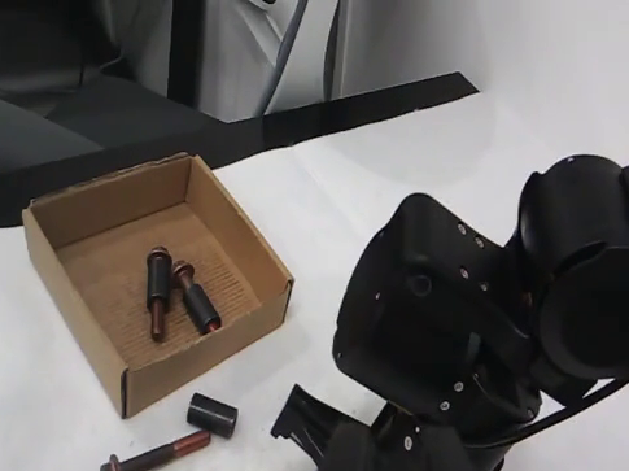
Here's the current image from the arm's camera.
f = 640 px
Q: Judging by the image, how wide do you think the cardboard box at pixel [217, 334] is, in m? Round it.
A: 0.15m
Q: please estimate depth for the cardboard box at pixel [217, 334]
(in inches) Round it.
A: 17in
